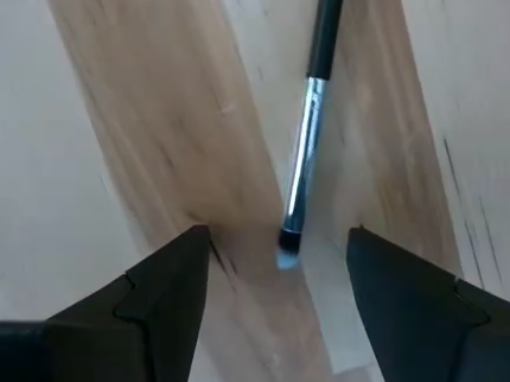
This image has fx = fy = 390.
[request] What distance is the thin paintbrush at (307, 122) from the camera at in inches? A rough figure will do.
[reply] about 4 inches
